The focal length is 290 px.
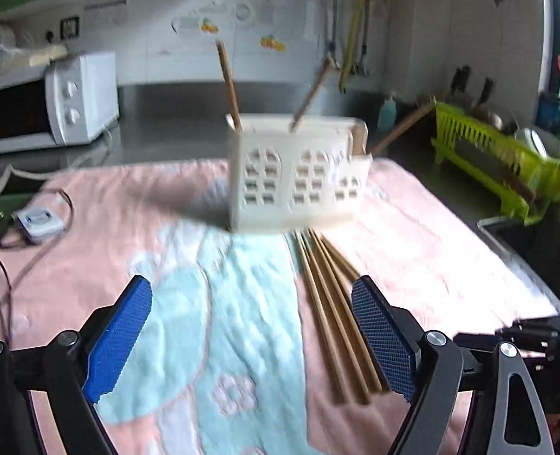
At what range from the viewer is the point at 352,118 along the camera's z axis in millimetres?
1150

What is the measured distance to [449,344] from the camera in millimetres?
70

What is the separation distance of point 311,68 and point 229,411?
113.6cm

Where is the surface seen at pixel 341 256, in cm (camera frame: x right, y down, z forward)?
(7.8, 3.7, 35.9)

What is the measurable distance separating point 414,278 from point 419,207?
208 millimetres

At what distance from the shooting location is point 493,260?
0.38m

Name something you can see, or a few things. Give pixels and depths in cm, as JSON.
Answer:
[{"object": "green dish rack", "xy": [495, 157], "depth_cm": 56.2}, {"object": "cream utensil holder", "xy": [291, 185], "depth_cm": 35.3}, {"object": "white microwave", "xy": [45, 110], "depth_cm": 52.7}]

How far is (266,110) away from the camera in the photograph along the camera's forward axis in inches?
41.21

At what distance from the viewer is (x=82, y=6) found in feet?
2.00

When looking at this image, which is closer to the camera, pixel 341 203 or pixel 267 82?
pixel 341 203

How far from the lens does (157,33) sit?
77.9 centimetres

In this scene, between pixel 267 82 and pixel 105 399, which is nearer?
pixel 105 399

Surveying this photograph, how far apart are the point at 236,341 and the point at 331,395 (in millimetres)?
100

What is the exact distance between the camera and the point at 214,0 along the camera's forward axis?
0.76 metres

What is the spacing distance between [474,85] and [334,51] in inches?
23.58

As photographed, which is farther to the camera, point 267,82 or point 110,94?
point 267,82

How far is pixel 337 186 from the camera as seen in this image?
0.38 m

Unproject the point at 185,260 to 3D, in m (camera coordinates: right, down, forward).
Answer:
(-0.111, 0.041, 0.327)
